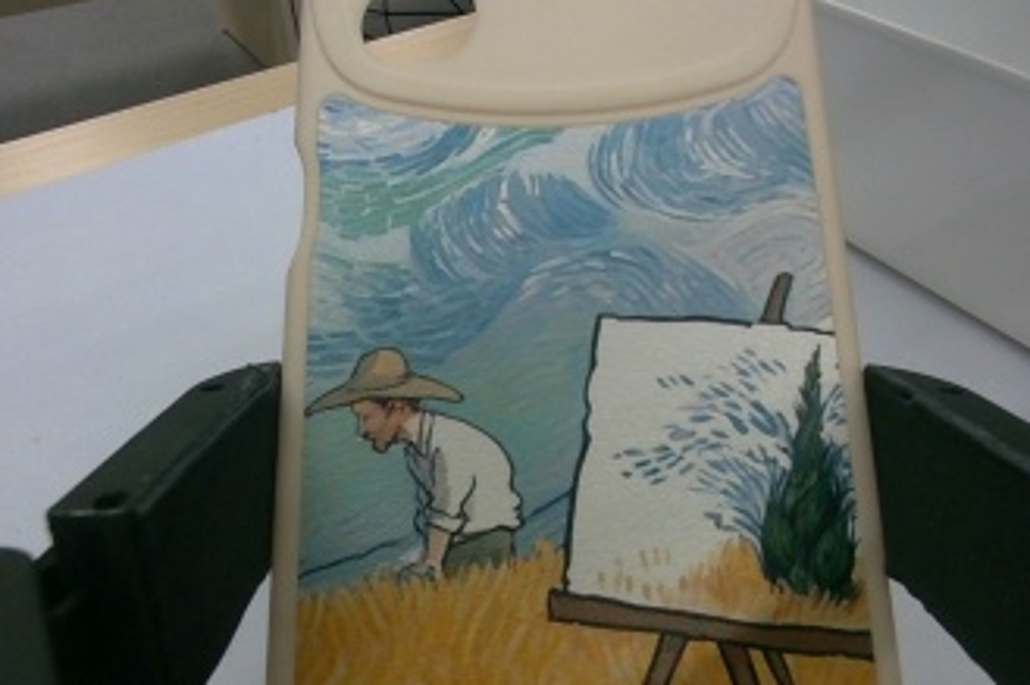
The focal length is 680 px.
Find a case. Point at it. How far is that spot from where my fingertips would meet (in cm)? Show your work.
Where the fingertips would meet: at (575, 389), depth ≈ 11.2 cm
Case: at (571, 364), depth ≈ 8.2 cm
Forward = object depth − fingertip depth = 8.2 − 11.2 = -3.0 cm
Right of the fingertips ≈ -0.3 cm
Down from the fingertips ≈ -0.5 cm
Distance = √(forward² + right² + down²) = √((-3.0)² + (-0.3)² + (-0.5)²) = 3.1 cm
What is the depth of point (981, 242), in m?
0.259
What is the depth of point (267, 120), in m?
0.381
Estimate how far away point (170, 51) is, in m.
1.892
